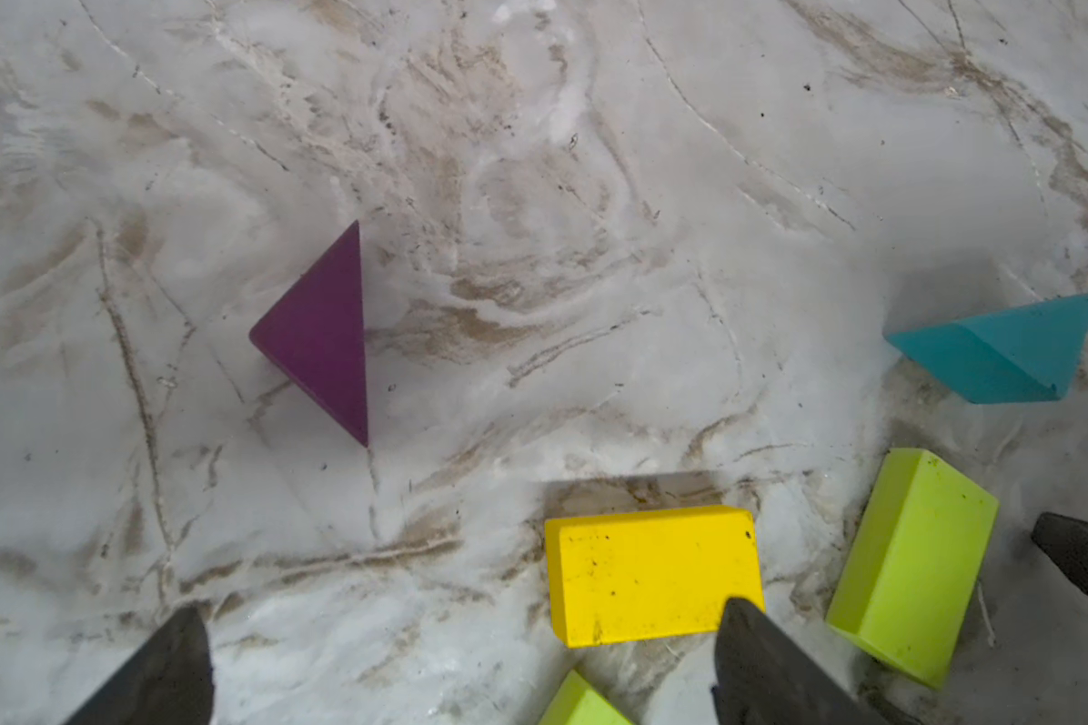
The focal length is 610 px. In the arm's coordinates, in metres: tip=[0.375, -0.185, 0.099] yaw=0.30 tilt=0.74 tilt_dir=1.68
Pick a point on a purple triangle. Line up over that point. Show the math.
Purple triangle: at (318, 335)
Going straight down, the gripper lands at: (407, 552)
Gap right in the picture ≈ -0.027 m
Gap up in the picture ≈ 0.054 m
Picture right, in the arm's axes = (cos(yaw), sin(yaw)) = (cos(0.30), sin(0.30)) = (0.955, 0.296)
Picture up, in the arm's axes = (-sin(yaw), cos(yaw)) = (-0.296, 0.955)
Move = gap right · picture right + gap up · picture up = -0.027 · (0.955, 0.296) + 0.054 · (-0.296, 0.955) = (-0.042, 0.044) m
Goal = tip + move = (0.375, -0.185) + (-0.042, 0.044) = (0.333, -0.141) m
Distance to move = √((-0.042)² + 0.044²) = 0.061 m
Lined up to begin with (within 0.02 m)? 0.061 ≥ 0.02, so no
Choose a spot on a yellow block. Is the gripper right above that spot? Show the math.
Yellow block: at (649, 570)
Going straight down, the gripper lands at: (407, 552)
Gap right in the picture ≈ 0.067 m
Gap up in the picture ≈ -0.004 m
Picture right, in the arm's axes = (cos(yaw), sin(yaw)) = (cos(0.30), sin(0.30)) = (0.955, 0.296)
Picture up, in the arm's axes = (-sin(yaw), cos(yaw)) = (-0.296, 0.955)
Move = gap right · picture right + gap up · picture up = 0.067 · (0.955, 0.296) + (-0.004) · (-0.296, 0.955) = (0.065, 0.016) m
Goal = tip + move = (0.375, -0.185) + (0.065, 0.016) = (0.440, -0.169) m
Distance to move = √(0.065² + 0.016²) = 0.067 m
Lined up (within 0.02 m)? 0.067 ≥ 0.02, so no
